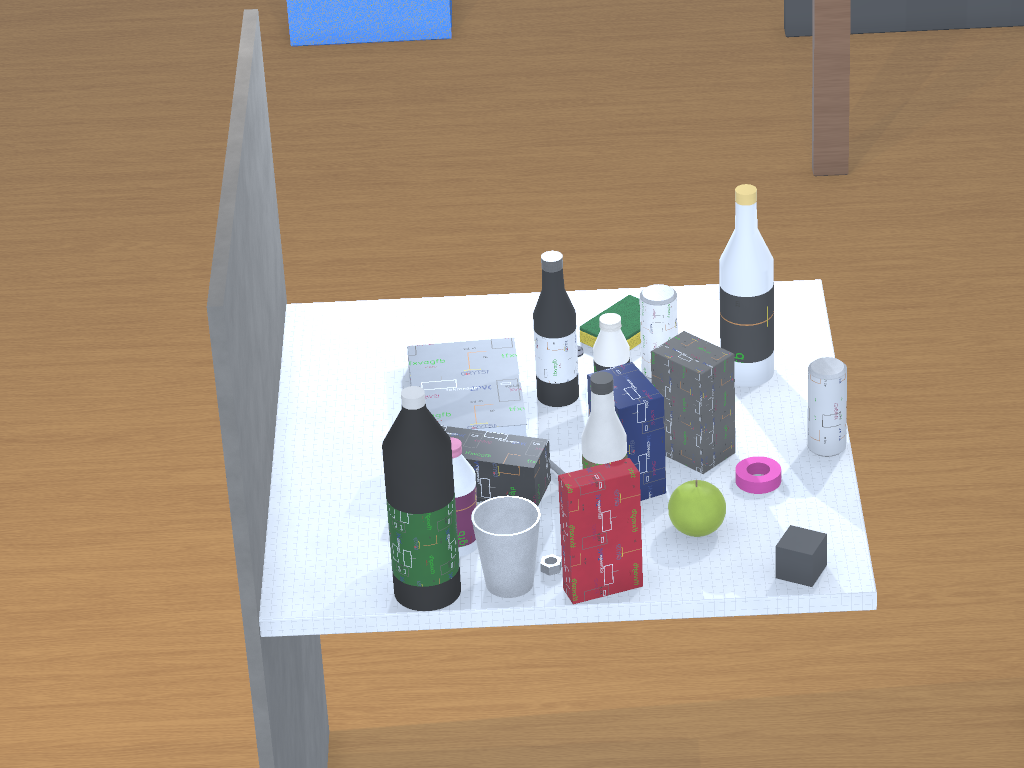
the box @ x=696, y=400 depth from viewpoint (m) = 4.38
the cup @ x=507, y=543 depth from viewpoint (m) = 4.17
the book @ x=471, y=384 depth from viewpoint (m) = 4.59
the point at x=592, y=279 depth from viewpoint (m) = 6.48
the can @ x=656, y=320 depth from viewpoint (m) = 4.58
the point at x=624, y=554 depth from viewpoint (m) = 4.20
